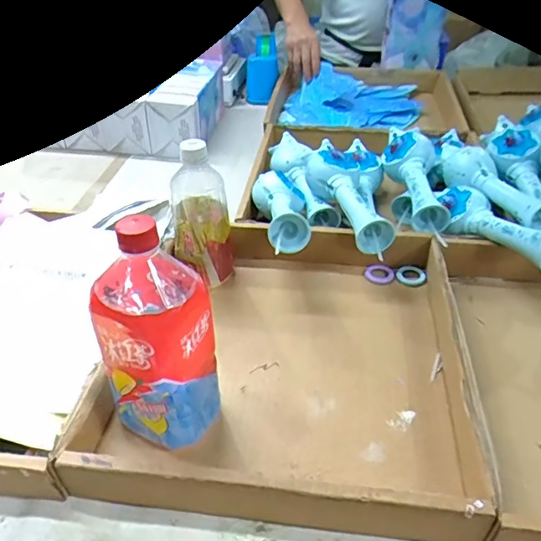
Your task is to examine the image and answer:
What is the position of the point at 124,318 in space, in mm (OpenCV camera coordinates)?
(-110, 36, 380)

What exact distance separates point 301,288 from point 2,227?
398mm

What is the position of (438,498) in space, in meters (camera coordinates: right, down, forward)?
(0.124, 0.169, 0.373)

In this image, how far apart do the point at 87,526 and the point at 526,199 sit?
618 millimetres

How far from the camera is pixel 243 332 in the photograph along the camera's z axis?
58.6 cm

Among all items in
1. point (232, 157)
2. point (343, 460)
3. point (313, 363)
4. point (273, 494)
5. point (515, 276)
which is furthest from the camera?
point (232, 157)

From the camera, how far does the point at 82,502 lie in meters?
0.433

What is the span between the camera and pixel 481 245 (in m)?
0.640

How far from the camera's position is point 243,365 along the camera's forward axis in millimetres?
547

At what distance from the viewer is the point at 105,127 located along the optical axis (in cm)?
94.1

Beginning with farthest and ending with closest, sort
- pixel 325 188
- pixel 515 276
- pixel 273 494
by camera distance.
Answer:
pixel 325 188
pixel 515 276
pixel 273 494

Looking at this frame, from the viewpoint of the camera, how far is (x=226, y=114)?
108.6 centimetres

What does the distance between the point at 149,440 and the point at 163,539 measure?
0.289ft

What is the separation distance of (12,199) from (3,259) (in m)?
0.121

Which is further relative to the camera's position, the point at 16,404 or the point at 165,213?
the point at 165,213

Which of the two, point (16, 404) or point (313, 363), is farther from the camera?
point (313, 363)

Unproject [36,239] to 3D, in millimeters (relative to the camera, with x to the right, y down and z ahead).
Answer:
(-297, -39, 641)

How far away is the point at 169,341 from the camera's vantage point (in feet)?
1.276

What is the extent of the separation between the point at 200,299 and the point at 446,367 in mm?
287

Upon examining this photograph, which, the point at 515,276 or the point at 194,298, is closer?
the point at 194,298

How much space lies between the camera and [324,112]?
3.405ft

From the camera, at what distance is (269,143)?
914 mm

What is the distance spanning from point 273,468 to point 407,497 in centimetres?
12.4
